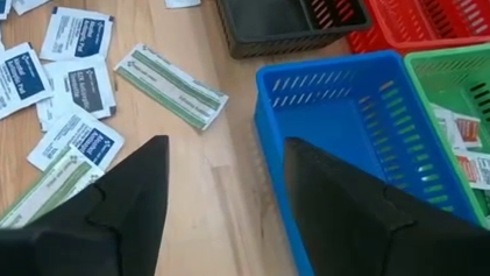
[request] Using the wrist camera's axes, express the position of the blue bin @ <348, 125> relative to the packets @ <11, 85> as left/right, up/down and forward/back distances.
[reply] 26.2 centimetres to the right, 3.2 centimetres down, 2.4 centimetres forward
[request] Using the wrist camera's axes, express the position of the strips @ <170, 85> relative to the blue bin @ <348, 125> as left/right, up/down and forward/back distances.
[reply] 14.4 centimetres to the left, 3.2 centimetres up, 0.4 centimetres back
